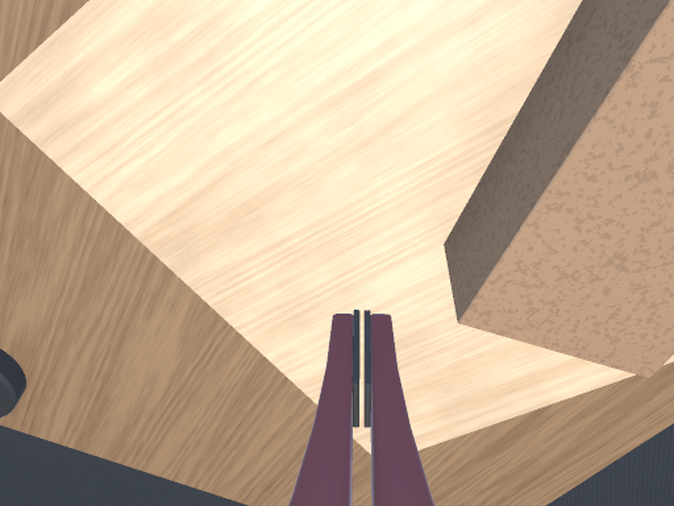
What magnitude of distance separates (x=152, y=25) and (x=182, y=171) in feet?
0.29

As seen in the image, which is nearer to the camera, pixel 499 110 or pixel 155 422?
pixel 499 110

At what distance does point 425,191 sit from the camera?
1.185 feet

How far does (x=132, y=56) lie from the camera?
31.7 cm

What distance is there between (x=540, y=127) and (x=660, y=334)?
0.451 feet

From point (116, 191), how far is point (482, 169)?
236 mm

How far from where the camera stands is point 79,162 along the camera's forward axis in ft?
1.18

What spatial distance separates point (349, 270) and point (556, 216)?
6.41 inches

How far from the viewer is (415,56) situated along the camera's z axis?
310 millimetres

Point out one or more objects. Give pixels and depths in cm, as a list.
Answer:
- box [582, 199]: 27.0 cm

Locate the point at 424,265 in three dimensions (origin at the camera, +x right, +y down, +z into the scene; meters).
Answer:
(0.061, 0.009, 0.397)

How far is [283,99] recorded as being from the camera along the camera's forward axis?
0.33 metres

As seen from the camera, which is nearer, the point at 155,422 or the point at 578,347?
the point at 578,347

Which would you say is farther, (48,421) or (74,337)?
(48,421)

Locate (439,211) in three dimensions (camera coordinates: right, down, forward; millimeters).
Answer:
(66, -27, 370)

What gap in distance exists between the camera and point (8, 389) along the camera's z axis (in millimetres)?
471

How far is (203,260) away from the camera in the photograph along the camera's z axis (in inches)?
15.87

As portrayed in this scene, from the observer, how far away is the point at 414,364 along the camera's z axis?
45.8 centimetres
